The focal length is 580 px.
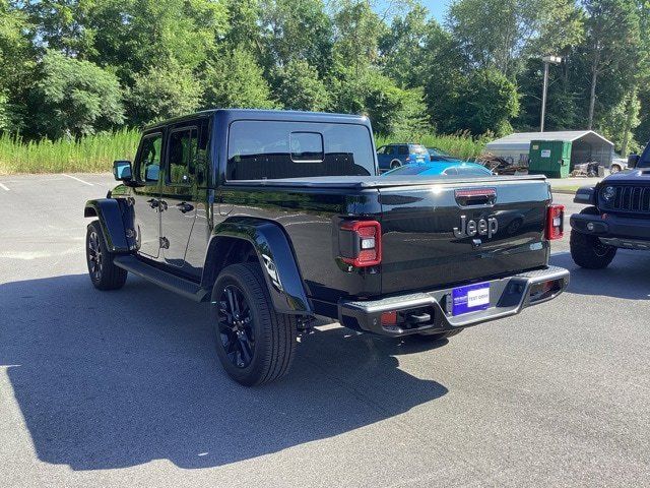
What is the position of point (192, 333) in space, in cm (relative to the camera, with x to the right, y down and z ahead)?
(-119, 81, 518)

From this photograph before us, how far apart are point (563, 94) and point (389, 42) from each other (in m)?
19.0

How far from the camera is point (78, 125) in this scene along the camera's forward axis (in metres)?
29.5

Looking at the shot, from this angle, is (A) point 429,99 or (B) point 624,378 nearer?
(B) point 624,378

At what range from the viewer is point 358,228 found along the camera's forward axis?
3145 mm

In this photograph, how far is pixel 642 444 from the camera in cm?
319

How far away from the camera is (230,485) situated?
2.83 m

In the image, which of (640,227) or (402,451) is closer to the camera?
(402,451)

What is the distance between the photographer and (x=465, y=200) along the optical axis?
358 centimetres

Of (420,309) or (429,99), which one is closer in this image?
(420,309)

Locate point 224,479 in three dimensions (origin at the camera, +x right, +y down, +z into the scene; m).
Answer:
(-0.50, 1.18, 2.89)

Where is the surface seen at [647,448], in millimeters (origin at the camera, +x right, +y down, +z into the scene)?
(1760, 1117, 3143)

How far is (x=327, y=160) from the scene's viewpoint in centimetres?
530

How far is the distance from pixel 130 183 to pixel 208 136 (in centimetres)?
190

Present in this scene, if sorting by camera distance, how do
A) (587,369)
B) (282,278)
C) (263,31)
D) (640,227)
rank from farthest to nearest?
(263,31) > (640,227) > (587,369) > (282,278)

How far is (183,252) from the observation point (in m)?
5.05

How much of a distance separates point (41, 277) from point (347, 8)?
44958 millimetres

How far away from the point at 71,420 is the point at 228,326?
1159 mm

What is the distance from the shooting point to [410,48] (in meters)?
60.7

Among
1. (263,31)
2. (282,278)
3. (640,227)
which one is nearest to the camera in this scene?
(282,278)

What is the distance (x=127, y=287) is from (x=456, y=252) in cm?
466

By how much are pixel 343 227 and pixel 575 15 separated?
5678 cm

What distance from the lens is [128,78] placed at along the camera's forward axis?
115 feet
